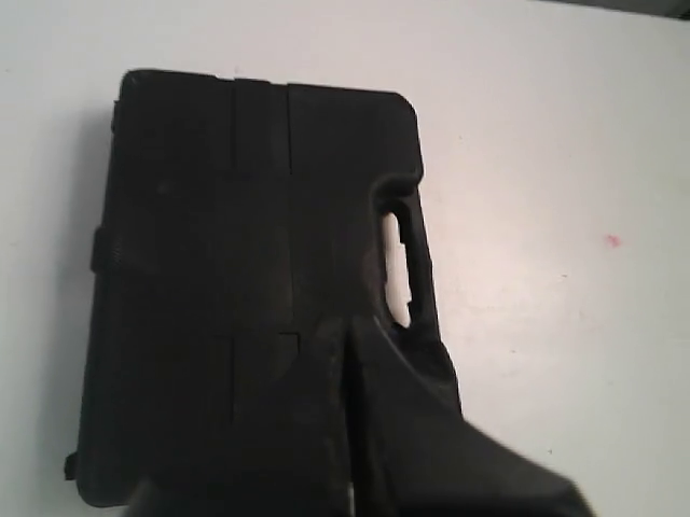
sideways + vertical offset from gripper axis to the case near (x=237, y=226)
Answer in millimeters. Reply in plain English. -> To line the gripper up with the case near (x=237, y=226) in its own frame, it should move 65 millimeters left and 36 millimeters down.
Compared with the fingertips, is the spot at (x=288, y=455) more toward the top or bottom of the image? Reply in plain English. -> The spot at (x=288, y=455) is nearer the bottom of the image than the fingertips.
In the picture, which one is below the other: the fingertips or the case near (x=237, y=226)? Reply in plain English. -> The fingertips appear below the case near (x=237, y=226) in the picture.
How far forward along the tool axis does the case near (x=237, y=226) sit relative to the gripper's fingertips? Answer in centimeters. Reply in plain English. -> In the pointing direction, the distance still to close between the jaws and the case near (x=237, y=226) is 20.0 centimeters.
